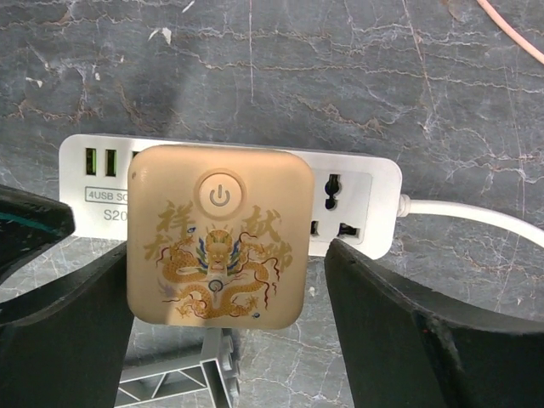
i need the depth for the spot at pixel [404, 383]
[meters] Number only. 0.084
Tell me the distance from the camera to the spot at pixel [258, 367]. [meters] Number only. 0.219
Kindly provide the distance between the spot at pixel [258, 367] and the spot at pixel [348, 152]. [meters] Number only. 0.135
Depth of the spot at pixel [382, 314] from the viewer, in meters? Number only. 0.095
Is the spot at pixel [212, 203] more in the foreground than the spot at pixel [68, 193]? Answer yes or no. yes
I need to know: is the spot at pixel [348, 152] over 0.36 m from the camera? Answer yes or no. no
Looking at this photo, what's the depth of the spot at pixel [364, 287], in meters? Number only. 0.108
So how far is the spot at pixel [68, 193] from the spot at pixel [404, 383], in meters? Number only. 0.154
